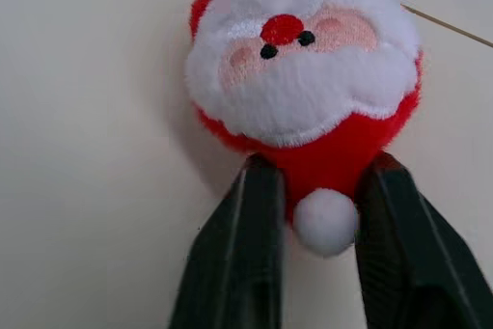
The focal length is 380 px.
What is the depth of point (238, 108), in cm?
8.4
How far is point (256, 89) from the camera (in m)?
0.081
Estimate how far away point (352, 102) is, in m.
0.078
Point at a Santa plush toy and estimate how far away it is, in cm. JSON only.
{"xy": [304, 66], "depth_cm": 8.0}
